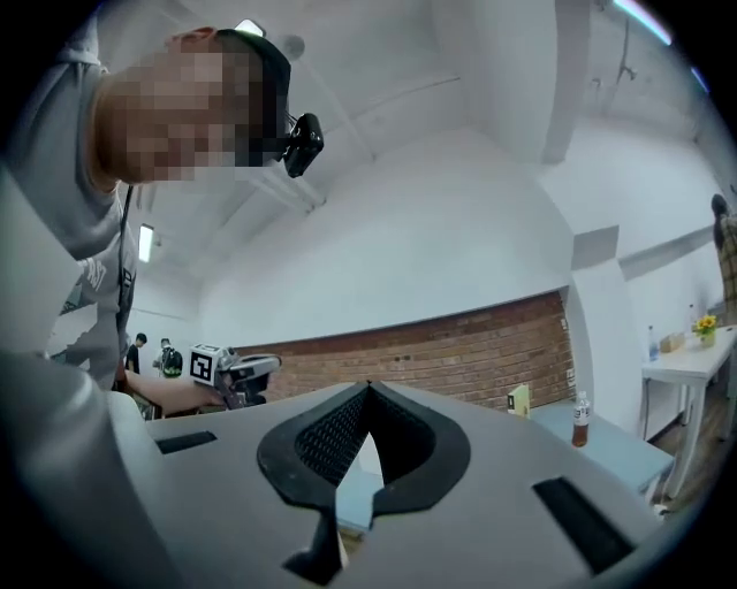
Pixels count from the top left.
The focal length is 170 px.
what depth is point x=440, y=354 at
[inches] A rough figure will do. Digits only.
40
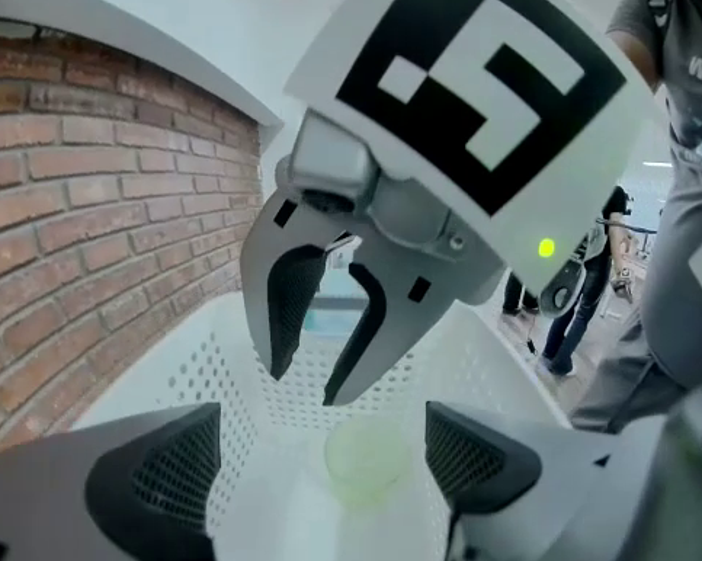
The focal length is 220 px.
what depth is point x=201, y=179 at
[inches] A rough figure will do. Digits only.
21
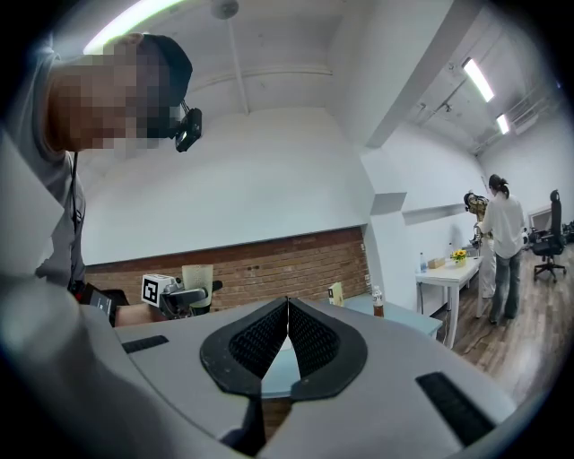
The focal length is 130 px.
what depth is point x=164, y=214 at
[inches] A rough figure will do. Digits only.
43
